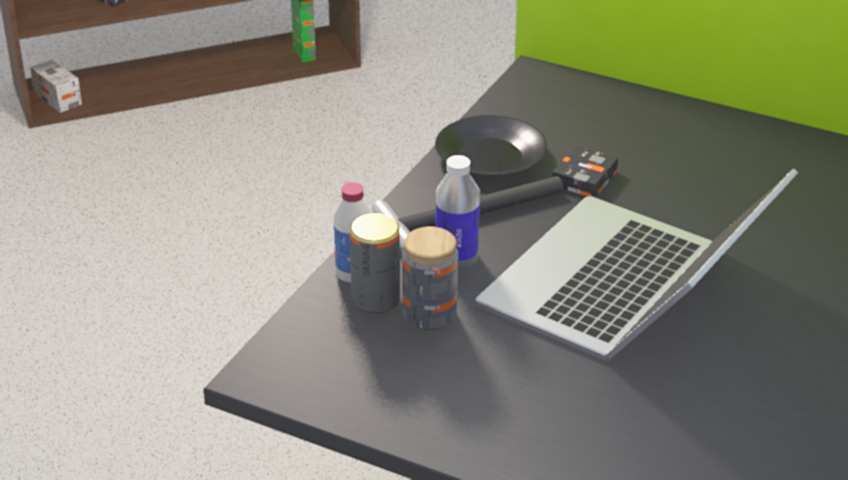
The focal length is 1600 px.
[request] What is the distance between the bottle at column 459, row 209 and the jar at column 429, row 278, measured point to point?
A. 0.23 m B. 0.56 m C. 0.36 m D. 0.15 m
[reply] D
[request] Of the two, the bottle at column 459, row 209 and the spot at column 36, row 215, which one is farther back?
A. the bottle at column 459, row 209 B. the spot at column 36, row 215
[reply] B
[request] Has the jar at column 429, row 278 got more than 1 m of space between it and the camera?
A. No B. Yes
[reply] B
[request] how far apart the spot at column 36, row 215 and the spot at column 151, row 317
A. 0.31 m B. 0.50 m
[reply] B
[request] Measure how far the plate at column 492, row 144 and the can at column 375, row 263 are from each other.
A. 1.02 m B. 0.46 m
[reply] B
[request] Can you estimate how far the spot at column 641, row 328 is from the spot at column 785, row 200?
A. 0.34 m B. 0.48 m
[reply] B
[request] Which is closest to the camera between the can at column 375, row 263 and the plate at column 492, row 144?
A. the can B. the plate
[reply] A
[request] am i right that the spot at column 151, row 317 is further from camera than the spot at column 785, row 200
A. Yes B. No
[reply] A
